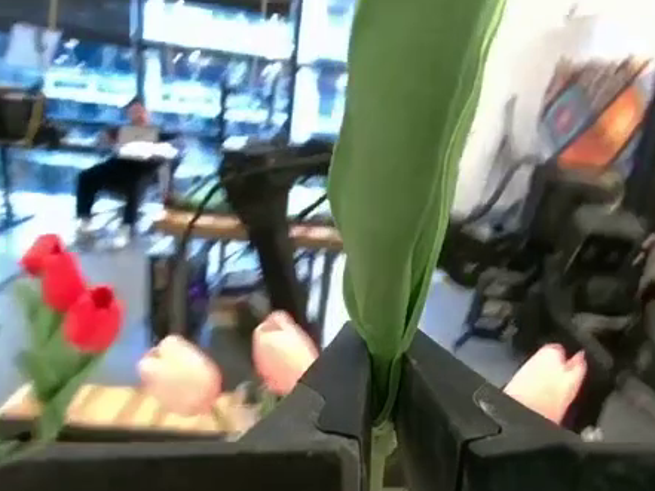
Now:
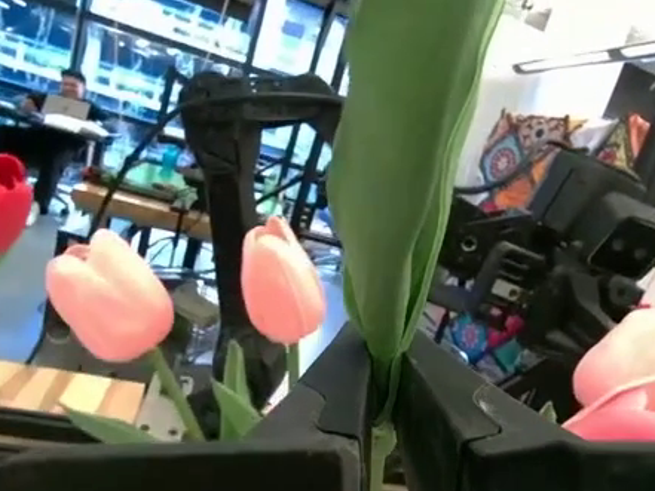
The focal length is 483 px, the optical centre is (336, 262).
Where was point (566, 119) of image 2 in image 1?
[628, 62]
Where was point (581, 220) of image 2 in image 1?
[561, 231]
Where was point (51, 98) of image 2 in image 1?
[123, 130]
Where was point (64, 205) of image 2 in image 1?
[150, 225]
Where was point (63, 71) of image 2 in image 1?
[130, 100]
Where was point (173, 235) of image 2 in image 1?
[247, 243]
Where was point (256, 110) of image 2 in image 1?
[278, 177]
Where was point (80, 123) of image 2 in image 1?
[152, 148]
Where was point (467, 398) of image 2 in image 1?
on the gripper
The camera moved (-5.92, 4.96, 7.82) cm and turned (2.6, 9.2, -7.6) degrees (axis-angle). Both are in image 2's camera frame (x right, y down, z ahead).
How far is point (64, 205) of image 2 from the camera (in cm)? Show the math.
In image 1: (150, 225)
Lens distortion: small
Without the rotation = (150, 225) rotated by (-2.6, -9.2, 7.6) degrees = (61, 213)
Disparity in y = 213 - 205 = 8 px, too small to triangulate
Estimated depth: about 348.7 cm
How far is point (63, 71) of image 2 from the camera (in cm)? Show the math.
In image 1: (130, 100)
Lens distortion: small
Without the rotation = (130, 100) rotated by (-2.6, -9.2, 7.6) degrees = (60, 79)
Disparity in y = 79 - 71 = 8 px, too small to triangulate
Estimated depth: about 350.4 cm
